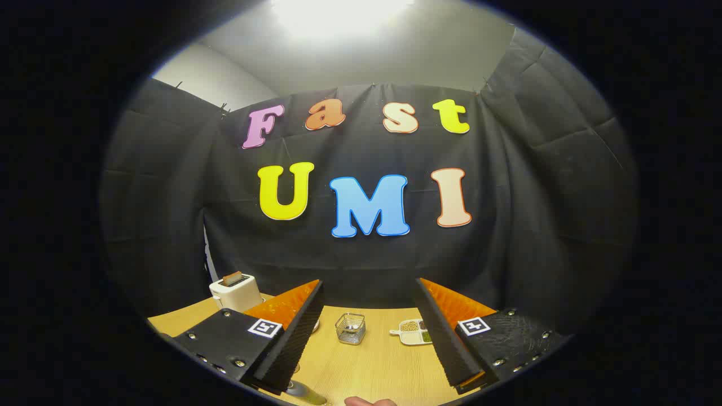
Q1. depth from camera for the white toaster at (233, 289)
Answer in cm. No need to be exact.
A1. Somewhere near 48 centimetres.

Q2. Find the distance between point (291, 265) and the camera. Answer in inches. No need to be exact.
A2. It's roughly 31 inches from the lens.

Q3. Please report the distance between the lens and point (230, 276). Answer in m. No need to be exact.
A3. 0.55 metres or so.

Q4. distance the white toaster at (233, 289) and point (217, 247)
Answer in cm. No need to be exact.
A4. Approximately 58 centimetres.

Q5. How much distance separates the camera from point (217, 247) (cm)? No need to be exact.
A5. Maybe 85 centimetres.

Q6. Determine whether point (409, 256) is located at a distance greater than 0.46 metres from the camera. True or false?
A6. true

